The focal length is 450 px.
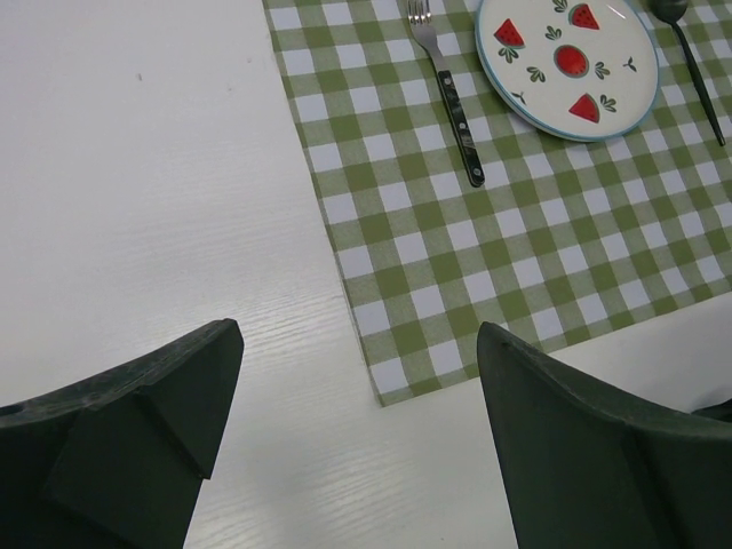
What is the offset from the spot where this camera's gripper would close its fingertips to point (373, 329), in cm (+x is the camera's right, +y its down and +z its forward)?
(0.7, 2.5, 21.1)

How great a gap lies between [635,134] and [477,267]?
0.243 metres

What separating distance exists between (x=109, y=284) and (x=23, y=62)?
197 millimetres

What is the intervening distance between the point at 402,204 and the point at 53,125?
0.285 meters

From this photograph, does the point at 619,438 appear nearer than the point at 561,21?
Yes

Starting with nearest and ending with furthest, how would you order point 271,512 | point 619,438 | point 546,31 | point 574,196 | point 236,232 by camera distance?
point 619,438, point 271,512, point 236,232, point 574,196, point 546,31

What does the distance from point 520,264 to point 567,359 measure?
0.302 ft

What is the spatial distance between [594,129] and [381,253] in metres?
0.256

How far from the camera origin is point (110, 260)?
1.088 feet

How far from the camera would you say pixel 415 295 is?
0.374 metres

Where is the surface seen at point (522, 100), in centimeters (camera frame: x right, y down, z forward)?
(14.7, -17.4, 43.3)

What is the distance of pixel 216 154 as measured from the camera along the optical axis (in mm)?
367

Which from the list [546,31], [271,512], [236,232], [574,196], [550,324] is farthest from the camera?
[546,31]

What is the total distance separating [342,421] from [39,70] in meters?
0.367

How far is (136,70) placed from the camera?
1.214ft

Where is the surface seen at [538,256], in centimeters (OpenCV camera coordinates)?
(15.2, -2.0, 40.7)

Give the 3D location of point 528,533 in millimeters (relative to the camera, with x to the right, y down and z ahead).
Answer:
(35, 56, 97)

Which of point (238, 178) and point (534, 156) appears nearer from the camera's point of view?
point (238, 178)

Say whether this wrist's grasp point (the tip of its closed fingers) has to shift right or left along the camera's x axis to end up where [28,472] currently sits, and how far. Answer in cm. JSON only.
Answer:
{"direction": "left", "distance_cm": 4.1}

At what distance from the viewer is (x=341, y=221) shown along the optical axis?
376 mm

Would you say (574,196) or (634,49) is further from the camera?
(634,49)

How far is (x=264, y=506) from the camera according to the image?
315mm

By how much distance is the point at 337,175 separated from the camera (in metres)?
0.385

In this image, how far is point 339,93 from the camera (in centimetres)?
40.2

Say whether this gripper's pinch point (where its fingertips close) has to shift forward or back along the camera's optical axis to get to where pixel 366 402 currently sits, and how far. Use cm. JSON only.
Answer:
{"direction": "forward", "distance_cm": 19.6}

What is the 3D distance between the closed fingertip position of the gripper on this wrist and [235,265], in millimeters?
226

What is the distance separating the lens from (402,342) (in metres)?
0.363
